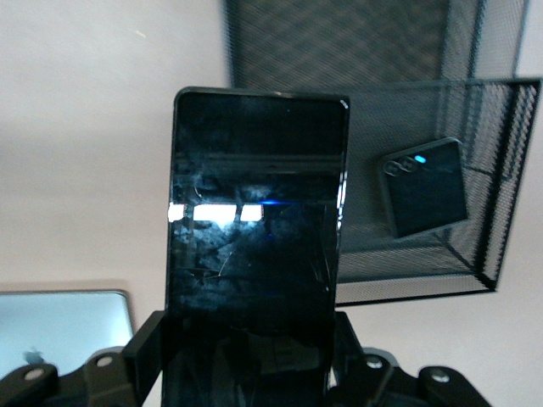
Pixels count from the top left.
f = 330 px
larger camera distance the small black phone near column 426, row 188 or pixel column 163, row 379: the small black phone near column 426, row 188
straight-line distance pixel column 523, row 303 to the long black phone near column 255, row 246: 574 millimetres
camera-nearest of pixel column 501, row 367 and the long black phone near column 255, row 246: the long black phone near column 255, row 246
pixel column 138, row 236 vs pixel column 256, row 295 closest: pixel column 256, row 295
pixel column 25, row 26 depth value: 359 millimetres
pixel column 368, row 13 observed depth: 369 millimetres
